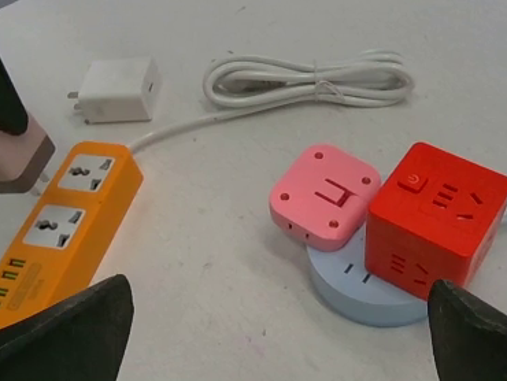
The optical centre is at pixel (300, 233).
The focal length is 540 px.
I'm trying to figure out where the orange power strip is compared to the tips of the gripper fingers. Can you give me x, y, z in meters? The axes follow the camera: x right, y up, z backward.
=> (-0.157, -0.001, -0.201)
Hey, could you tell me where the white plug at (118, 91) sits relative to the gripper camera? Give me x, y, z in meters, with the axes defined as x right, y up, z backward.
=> (-0.152, 0.118, -0.446)
